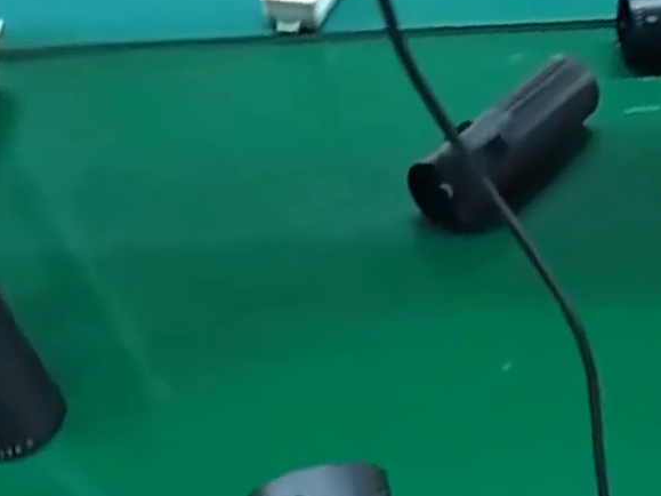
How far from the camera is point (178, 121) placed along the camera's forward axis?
0.859 m

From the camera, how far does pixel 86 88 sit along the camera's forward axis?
2.717 feet

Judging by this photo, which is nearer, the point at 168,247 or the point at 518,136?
the point at 518,136

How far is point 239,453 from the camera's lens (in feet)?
2.729

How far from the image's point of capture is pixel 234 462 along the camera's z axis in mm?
825

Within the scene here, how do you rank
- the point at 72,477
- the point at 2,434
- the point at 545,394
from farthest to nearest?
the point at 545,394 → the point at 72,477 → the point at 2,434

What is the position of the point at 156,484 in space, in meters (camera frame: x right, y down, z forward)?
(-0.158, 0.219, 0.789)

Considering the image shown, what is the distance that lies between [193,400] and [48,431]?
34.6 cm

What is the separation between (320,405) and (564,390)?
0.254 metres

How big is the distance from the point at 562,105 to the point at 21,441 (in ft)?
1.374

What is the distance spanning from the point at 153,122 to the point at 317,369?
0.964 feet

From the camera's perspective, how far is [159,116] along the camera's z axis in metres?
0.854

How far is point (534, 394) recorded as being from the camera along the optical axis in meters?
0.813

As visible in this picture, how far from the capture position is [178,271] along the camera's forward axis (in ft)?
2.843

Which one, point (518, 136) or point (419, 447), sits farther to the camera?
point (419, 447)

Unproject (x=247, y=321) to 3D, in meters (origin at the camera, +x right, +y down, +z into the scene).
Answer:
(-0.083, 0.078, 0.879)

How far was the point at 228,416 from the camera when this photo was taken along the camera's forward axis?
851 millimetres

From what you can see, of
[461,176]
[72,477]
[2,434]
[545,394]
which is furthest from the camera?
[545,394]

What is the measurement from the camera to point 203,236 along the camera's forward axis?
0.875 meters

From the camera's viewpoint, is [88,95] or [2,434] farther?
[88,95]

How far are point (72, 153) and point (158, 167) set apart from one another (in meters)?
0.077

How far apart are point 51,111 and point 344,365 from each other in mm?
365

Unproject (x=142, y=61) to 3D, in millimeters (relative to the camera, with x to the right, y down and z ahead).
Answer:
(-175, -176, 845)
